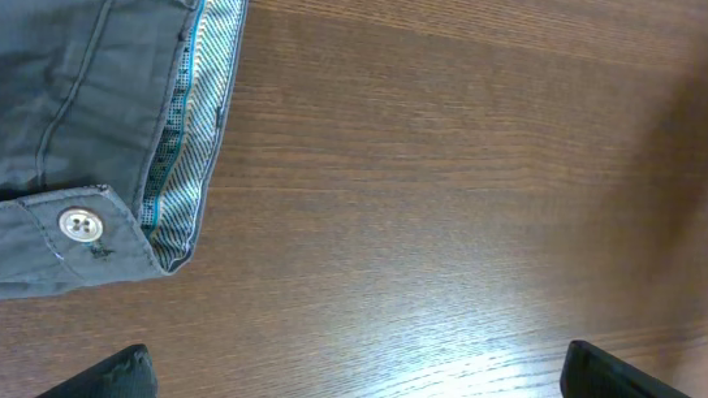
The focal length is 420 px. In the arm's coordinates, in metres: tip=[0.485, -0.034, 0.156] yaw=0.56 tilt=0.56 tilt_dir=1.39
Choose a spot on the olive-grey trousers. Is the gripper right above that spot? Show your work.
Olive-grey trousers: pixel (48, 125)
Where the gripper would land: (250, 259)
Error right in the picture ≈ -0.085 m
Error up in the picture ≈ 0.064 m
Picture right, in the arm's axes = (cos(yaw), sin(yaw)) = (cos(0.56), sin(0.56)) = (0.847, 0.531)
Picture up, in the arm's axes = (-sin(yaw), cos(yaw)) = (-0.531, 0.847)
Move = error right × picture right + error up × picture up = -0.085 × (0.847, 0.531) + 0.064 × (-0.531, 0.847) = (-0.106, 0.009) m
Goal = tip + move = (0.485, -0.034) + (-0.106, 0.009) = (0.379, -0.025) m
Length of the move = √((-0.106)² + 0.009²) = 0.106 m
Lined up (within 0.02 m)? 0.106 ≥ 0.02, so no
